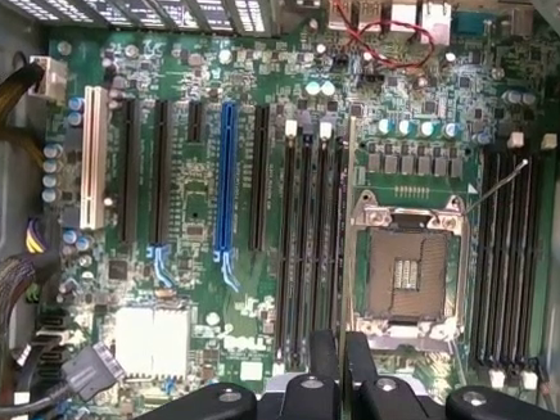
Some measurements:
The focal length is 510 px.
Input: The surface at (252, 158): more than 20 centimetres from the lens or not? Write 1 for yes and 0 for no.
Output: 1
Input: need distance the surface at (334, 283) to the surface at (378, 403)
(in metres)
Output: 0.215 metres
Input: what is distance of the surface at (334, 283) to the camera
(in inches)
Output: 12.5 inches
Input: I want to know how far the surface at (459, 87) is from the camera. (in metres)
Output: 0.308 metres
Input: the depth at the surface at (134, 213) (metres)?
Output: 0.311 metres
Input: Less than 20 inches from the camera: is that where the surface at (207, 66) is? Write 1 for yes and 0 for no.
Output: 1
